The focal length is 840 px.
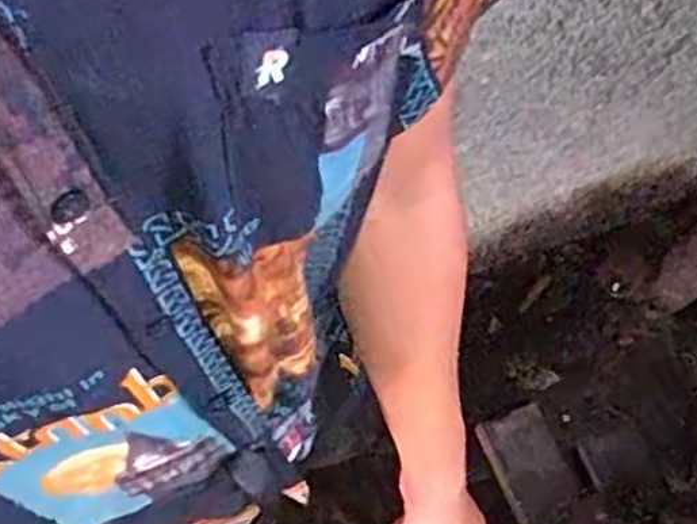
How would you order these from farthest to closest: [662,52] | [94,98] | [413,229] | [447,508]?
1. [662,52]
2. [447,508]
3. [413,229]
4. [94,98]

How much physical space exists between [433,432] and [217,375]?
20.8 centimetres

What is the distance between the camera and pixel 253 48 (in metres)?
0.24

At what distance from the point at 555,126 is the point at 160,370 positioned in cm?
97.6

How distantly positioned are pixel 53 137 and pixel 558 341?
4.770 feet

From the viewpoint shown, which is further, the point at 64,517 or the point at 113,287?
the point at 64,517

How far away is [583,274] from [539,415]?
1.102 feet

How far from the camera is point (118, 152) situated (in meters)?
0.25

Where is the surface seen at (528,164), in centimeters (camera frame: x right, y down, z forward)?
(27.1, -14.5, 129.5)

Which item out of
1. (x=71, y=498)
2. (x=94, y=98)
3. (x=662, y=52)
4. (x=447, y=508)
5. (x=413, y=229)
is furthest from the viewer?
(x=662, y=52)

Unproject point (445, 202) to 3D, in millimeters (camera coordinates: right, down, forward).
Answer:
(52, -31, 461)

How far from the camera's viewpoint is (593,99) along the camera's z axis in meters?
1.19

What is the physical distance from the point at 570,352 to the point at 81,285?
1.42 meters

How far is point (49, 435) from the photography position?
1.139 ft

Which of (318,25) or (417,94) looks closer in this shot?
(318,25)

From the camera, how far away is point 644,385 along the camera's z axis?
160.4 cm

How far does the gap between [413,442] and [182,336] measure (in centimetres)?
25.5

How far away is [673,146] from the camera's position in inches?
57.30

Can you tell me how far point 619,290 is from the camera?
5.535ft

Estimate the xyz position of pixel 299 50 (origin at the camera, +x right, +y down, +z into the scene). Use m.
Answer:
(-0.014, -0.061, 0.248)

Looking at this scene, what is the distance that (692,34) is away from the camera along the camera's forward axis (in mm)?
1142

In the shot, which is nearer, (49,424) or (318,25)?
(318,25)

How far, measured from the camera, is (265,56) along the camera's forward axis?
0.797 ft
